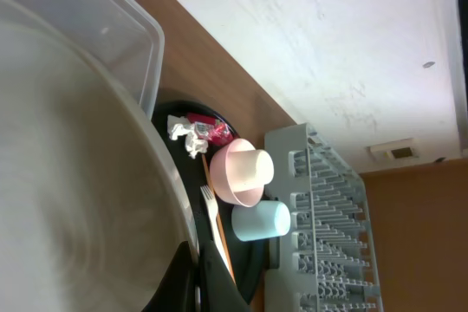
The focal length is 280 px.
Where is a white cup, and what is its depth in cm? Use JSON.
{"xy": [250, 168], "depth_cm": 45.5}
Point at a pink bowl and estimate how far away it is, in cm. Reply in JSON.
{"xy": [246, 198], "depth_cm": 48.8}
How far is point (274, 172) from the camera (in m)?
0.633
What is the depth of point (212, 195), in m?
0.471
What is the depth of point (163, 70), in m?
0.459
